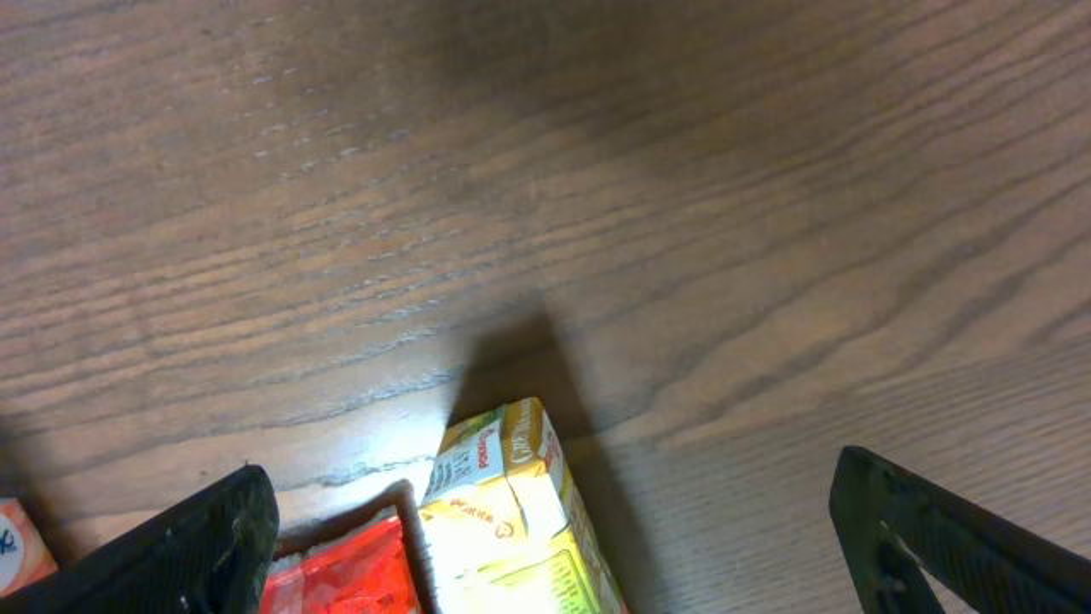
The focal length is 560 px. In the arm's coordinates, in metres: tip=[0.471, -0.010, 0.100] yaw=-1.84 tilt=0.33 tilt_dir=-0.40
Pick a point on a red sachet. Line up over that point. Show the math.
Red sachet: at (350, 577)
Where the gripper would land: (528, 372)
Error right in the picture: about -0.062 m
Error up in the picture: about -0.069 m
Picture right, in the arm's axes = (cos(yaw), sin(yaw)) = (cos(-1.84), sin(-1.84)) = (-0.266, -0.964)
Picture up, in the arm's axes = (-sin(yaw), cos(yaw)) = (0.964, -0.266)
Move = error right * picture right + error up * picture up = -0.062 * (-0.266, -0.964) + (-0.069) * (0.964, -0.266) = (-0.050, 0.078) m
Goal = tip + move = (0.471, -0.010) + (-0.050, 0.078) = (0.421, 0.068) m
Length of the move = sqrt((-0.050)^2 + 0.078^2) = 0.093 m
Already lined up (within 0.02 m)? 0.093 >= 0.02, so no
